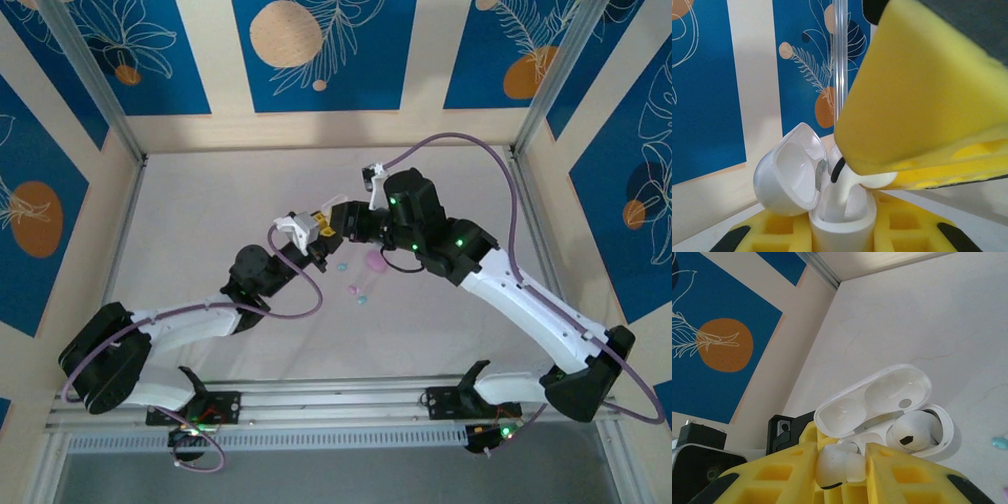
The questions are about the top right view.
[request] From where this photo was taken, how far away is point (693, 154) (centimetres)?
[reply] The depth is 47.6 centimetres.
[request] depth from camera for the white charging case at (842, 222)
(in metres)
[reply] That's 0.070 metres.
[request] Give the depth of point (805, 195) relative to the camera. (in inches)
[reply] About 3.0 inches.
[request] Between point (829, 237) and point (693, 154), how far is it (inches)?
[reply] That's roughly 20.9 inches.
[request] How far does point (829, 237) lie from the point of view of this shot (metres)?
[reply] Depth: 0.068 metres.
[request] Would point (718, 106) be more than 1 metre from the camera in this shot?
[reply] nope
